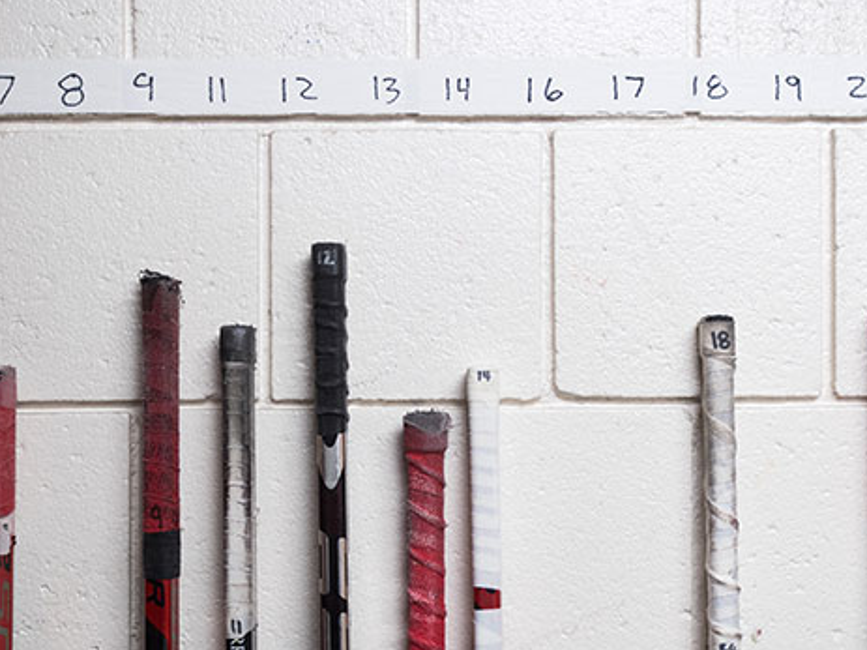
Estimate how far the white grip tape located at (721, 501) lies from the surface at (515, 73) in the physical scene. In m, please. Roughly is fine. 0.34 m
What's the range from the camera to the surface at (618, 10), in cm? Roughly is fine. 92 cm
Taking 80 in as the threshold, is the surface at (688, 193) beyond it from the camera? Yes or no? No
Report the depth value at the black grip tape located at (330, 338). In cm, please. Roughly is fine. 89 cm
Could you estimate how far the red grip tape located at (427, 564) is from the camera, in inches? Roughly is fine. 35 in
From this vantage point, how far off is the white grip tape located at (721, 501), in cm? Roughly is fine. 89 cm
